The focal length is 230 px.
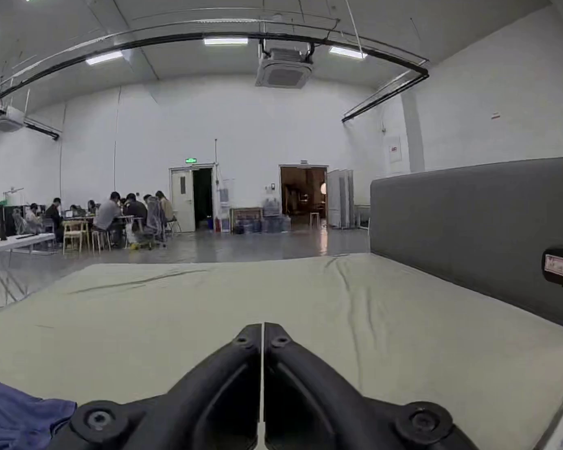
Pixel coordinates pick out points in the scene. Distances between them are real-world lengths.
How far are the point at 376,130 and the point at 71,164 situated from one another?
11199 mm

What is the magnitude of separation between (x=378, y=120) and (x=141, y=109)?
8564 millimetres

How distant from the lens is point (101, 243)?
12.939ft

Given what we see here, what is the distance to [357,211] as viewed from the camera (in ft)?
23.443

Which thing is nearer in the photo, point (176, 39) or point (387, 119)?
point (176, 39)

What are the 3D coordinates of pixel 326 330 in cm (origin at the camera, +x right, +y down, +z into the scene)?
(13.2, 30.2, 61.5)

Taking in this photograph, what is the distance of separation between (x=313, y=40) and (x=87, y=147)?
7.589m

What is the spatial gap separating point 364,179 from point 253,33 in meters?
6.229

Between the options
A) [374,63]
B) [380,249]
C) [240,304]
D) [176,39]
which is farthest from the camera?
[374,63]

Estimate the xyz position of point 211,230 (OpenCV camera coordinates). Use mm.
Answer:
(-2298, 189, 7357)

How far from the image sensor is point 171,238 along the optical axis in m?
5.704

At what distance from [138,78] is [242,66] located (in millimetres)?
3245

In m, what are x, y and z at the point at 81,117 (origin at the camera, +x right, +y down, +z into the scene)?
(-6.965, -3.872, 5.481)

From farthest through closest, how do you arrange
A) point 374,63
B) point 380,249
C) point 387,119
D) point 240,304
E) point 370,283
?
1. point 387,119
2. point 374,63
3. point 380,249
4. point 370,283
5. point 240,304

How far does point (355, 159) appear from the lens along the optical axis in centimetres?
782.6

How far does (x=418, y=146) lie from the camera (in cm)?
694.1

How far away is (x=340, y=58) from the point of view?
19.399 ft

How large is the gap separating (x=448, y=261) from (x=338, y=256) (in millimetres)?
728

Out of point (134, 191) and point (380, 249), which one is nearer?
point (380, 249)

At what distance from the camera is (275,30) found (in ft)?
14.215

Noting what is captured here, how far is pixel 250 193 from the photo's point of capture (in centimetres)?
713.0

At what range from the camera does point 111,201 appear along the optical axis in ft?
12.652
